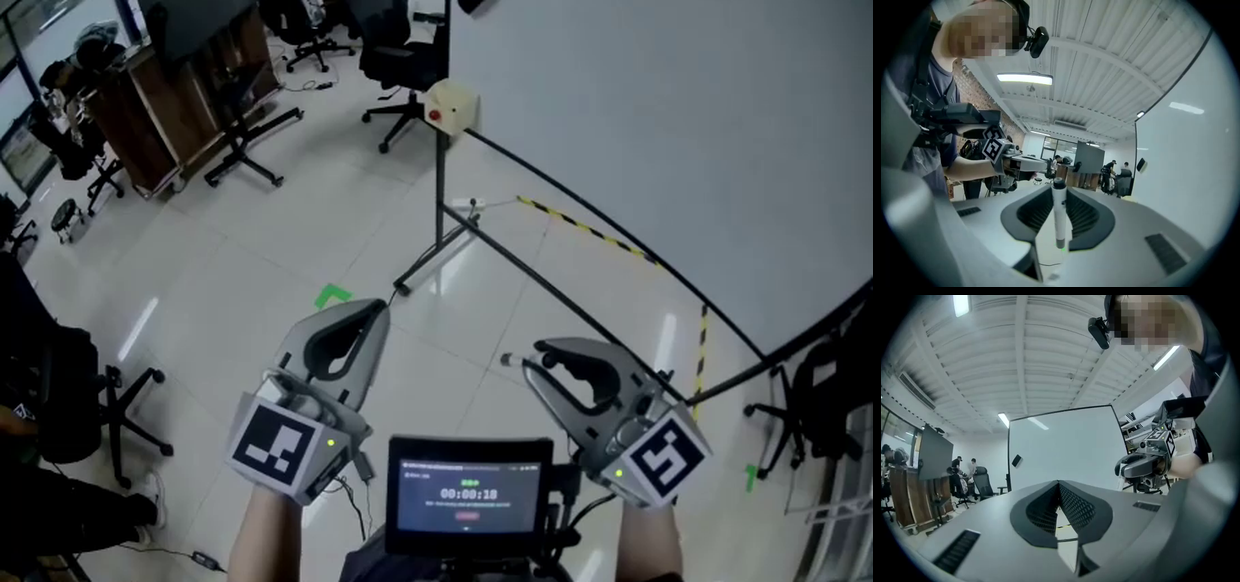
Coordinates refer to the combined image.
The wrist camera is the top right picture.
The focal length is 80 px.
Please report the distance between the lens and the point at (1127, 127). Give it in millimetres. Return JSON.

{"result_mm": 2726}

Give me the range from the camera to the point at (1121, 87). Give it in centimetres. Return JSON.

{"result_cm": 146.0}

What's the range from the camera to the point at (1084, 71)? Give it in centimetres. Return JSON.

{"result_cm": 137.1}

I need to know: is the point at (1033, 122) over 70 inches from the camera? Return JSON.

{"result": true}

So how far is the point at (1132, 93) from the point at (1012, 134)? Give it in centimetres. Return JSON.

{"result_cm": 478.2}

